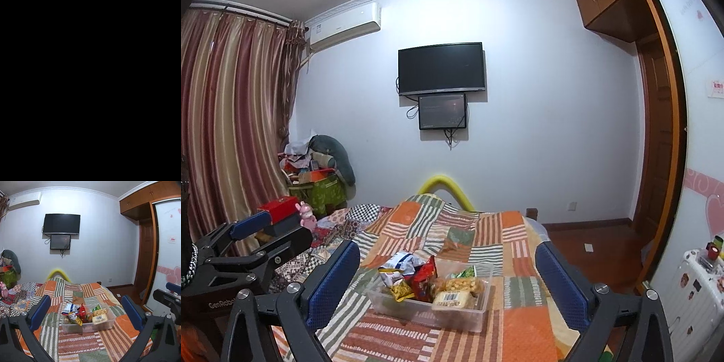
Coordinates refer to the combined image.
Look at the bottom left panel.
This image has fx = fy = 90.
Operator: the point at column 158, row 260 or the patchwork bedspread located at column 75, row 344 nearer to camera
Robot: The patchwork bedspread located at column 75, row 344.
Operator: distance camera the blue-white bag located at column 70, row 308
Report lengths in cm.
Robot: 39.1 centimeters.
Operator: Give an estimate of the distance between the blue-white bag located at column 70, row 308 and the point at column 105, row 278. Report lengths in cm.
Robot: 176.4 centimeters.
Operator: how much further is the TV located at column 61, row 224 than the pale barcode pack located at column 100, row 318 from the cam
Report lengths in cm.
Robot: 104.5 centimeters.
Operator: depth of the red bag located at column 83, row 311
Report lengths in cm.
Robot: 40.8 centimeters.
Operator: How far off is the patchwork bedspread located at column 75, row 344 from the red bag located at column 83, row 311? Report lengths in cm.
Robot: 18.0 centimeters.
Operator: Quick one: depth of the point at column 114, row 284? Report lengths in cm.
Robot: 223.9 centimeters.
